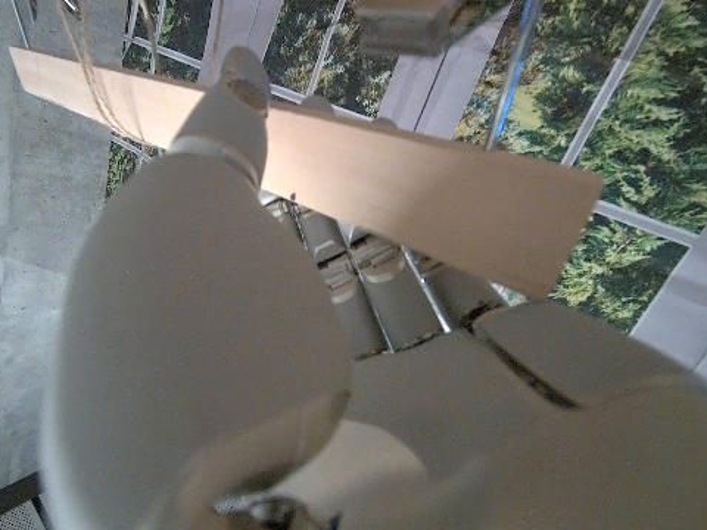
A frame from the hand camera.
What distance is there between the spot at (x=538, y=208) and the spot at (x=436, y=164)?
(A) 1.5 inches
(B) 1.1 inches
(B) 1.1 inches
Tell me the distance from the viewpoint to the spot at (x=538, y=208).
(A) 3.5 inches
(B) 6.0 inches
(A) 3.5 inches
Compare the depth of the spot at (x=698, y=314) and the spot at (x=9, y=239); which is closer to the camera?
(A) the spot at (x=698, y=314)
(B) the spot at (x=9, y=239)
(A) the spot at (x=698, y=314)
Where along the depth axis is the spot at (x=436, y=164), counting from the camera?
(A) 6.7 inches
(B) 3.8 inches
(B) 3.8 inches
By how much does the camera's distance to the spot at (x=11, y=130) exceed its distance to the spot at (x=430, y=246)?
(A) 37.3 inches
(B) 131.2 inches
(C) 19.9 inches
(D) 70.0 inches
(C) 19.9 inches
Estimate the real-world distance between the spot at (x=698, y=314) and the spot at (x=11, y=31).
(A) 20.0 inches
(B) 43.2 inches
(B) 43.2 inches
